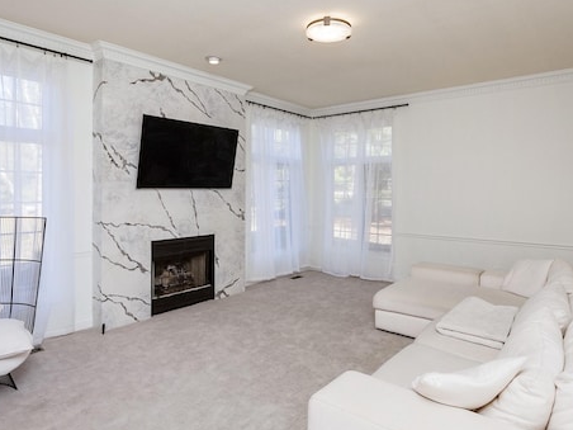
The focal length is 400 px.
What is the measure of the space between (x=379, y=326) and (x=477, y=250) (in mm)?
2089

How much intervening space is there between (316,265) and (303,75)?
3291 mm

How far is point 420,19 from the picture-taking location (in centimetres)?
316

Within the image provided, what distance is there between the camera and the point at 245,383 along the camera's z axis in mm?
2804

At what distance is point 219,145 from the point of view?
479 cm

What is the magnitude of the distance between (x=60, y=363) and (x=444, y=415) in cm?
285

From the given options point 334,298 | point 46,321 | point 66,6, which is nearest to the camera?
point 66,6

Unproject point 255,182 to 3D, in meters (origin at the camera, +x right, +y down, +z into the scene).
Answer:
(-0.45, -0.47, 5.67)

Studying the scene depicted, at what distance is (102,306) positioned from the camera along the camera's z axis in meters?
3.79

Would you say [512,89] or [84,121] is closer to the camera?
[84,121]

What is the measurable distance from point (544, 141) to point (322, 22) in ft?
10.4

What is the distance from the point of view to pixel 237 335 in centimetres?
371

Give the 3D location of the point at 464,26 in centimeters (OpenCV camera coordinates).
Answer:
(142, -152, 329)

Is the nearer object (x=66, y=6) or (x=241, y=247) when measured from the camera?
(x=66, y=6)

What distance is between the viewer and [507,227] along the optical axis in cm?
496

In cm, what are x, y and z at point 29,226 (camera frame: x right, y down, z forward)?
(-218, 10, 332)

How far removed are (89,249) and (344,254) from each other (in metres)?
3.73

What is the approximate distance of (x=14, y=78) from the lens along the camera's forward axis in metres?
3.25

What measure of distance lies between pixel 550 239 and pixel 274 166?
3.56 metres

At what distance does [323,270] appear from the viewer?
21.4 feet

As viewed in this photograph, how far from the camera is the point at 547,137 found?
4677 mm

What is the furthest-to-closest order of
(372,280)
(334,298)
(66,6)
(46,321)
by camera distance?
(372,280) → (334,298) → (46,321) → (66,6)

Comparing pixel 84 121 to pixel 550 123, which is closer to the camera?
pixel 84 121
